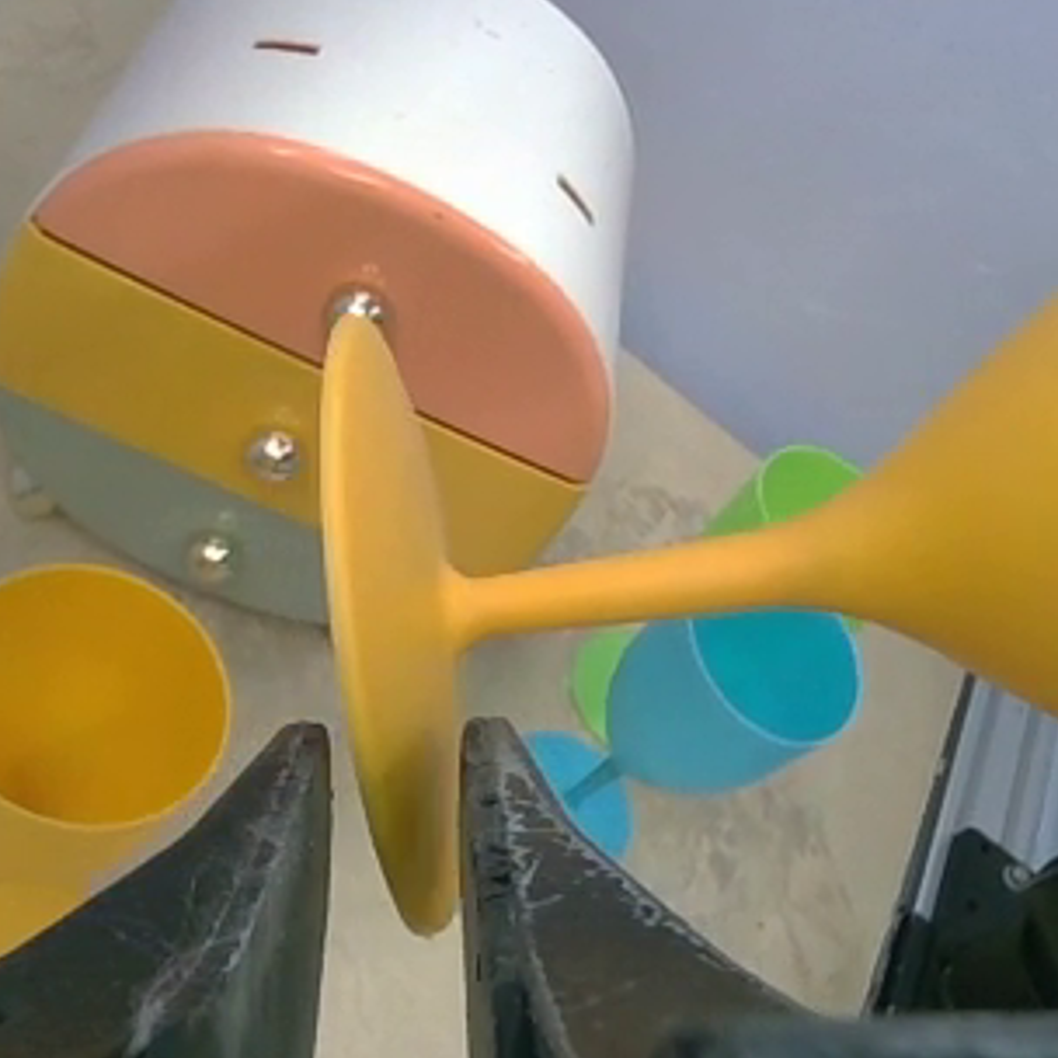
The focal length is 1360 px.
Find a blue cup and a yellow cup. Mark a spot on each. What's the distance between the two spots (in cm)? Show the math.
Blue cup: at (781, 662), depth ≈ 56.3 cm
Yellow cup: at (85, 683), depth ≈ 43.9 cm
Difference across the image ≈ 25.4 cm
Depth difference = 56.3 - 43.9 = 12.4 cm
Straight-line distance = √(difference across the image² + depth difference²) = √(25.4² + 12.4²) = 28.3 cm
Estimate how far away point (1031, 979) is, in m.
0.618
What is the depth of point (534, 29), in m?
0.528
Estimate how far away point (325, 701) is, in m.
0.615
